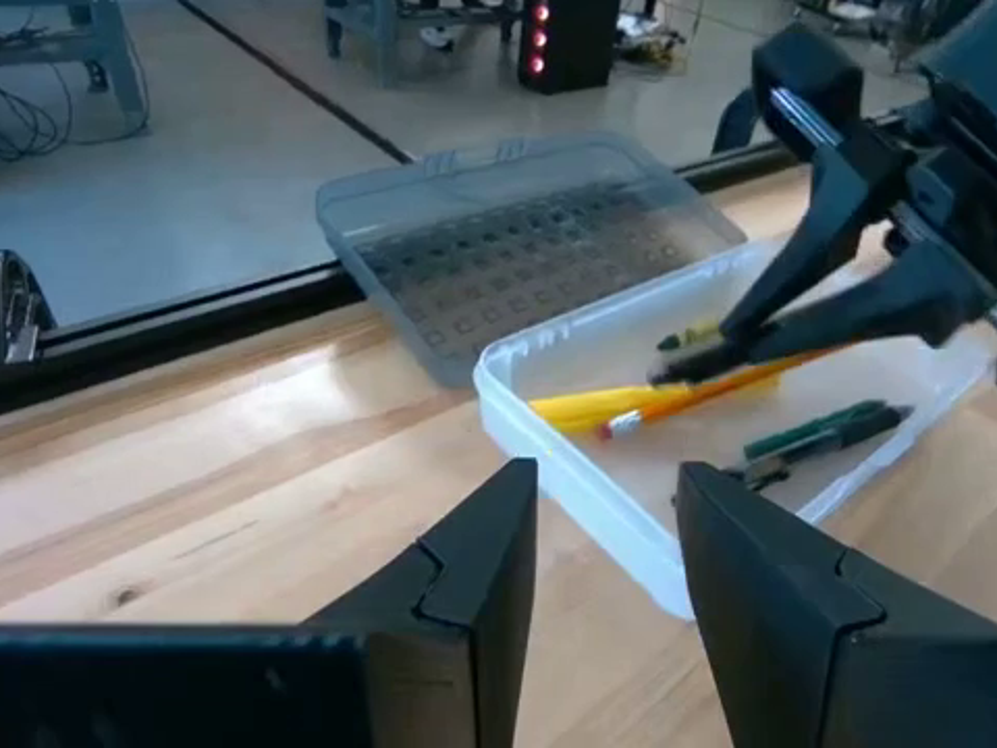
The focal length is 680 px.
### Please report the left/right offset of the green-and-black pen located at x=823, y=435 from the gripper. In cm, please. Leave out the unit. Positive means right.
10.8

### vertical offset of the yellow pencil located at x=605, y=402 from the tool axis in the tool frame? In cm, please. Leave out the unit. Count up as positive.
-5.1

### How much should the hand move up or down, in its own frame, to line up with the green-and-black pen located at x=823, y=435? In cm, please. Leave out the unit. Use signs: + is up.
-6.9

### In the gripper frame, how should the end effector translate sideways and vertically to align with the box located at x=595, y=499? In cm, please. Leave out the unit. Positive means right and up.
[0.3, -6.5]

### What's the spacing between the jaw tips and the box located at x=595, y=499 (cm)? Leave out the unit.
12.9

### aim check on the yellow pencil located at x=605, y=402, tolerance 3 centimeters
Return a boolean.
False

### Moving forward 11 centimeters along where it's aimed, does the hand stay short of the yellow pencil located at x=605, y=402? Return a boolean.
True

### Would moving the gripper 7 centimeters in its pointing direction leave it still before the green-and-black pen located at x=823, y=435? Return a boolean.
True

